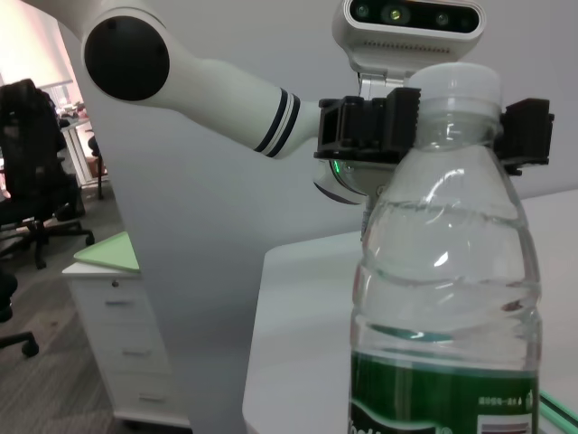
Does the point at (x=150, y=291) or the point at (x=305, y=340) sit farther from the camera?
Answer: point at (x=150, y=291)
Measure the straight-line distance from the point at (x=150, y=291) to the point at (x=42, y=92). Measure in centimeters.
Answer: 320
Figure out whether the point at (x=549, y=329) or the point at (x=67, y=202) is nearer the camera.
Answer: point at (x=549, y=329)
